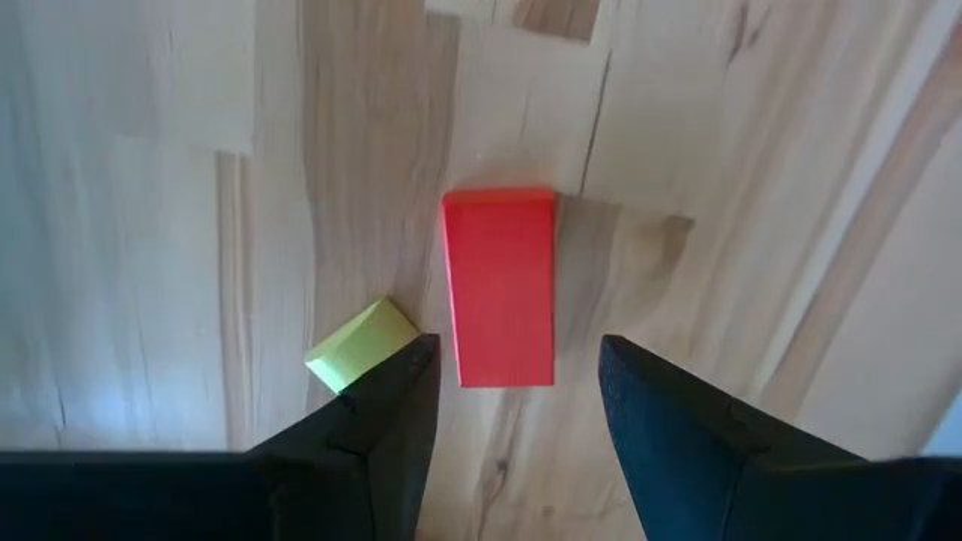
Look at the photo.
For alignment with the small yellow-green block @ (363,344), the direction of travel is left.
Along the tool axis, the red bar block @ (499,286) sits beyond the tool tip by 0.03 m.
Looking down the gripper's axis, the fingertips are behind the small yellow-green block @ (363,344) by 0.04 m.
